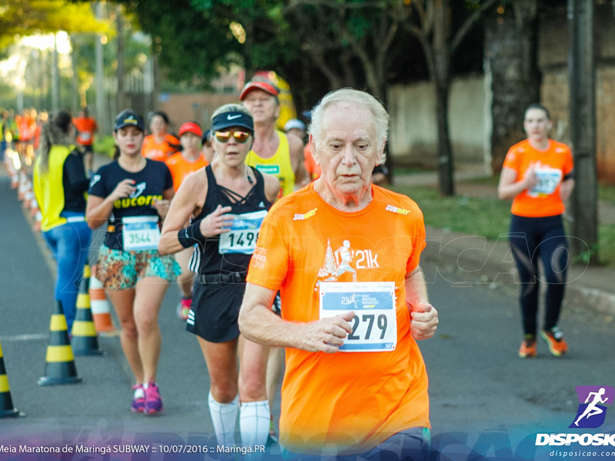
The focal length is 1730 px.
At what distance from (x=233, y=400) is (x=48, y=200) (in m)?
5.97

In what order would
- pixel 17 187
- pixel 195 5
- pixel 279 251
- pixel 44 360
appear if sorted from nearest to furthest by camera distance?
pixel 279 251 → pixel 44 360 → pixel 195 5 → pixel 17 187

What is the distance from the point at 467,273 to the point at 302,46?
21447 millimetres

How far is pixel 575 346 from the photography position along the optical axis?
47.1 ft

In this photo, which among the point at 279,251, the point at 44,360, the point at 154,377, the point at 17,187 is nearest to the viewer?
the point at 279,251

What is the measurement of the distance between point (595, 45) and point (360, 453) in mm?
14853

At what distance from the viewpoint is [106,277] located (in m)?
11.5

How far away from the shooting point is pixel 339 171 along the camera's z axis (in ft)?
18.9

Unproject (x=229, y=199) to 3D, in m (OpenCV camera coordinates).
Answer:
(-0.41, -0.16, 9.09)

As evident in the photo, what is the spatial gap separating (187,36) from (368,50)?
503 centimetres

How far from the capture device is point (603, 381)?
12245mm

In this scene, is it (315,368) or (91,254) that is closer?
(315,368)

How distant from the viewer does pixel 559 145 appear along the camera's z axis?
47.2ft

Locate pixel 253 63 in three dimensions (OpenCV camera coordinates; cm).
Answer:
(-146, -451, 4694)

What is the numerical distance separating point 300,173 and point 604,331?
14.6ft

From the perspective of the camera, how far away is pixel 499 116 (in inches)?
1693

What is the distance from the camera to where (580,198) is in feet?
65.3

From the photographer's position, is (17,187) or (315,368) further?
(17,187)

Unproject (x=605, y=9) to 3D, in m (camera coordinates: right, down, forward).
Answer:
(6.20, -4.59, 36.03)

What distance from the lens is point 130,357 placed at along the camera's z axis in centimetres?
1175

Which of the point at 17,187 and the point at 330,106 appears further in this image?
the point at 17,187

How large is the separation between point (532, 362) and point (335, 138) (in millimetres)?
8018

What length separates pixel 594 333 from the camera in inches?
603
